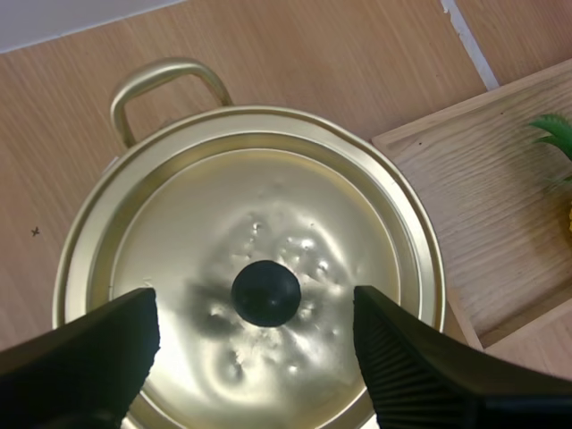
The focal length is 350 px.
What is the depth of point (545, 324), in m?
0.251
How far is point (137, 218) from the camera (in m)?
0.158
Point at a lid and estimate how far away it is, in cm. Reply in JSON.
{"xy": [269, 206], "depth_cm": 16.3}
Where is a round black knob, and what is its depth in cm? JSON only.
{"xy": [265, 291], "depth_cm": 13.8}
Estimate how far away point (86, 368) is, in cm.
7.7
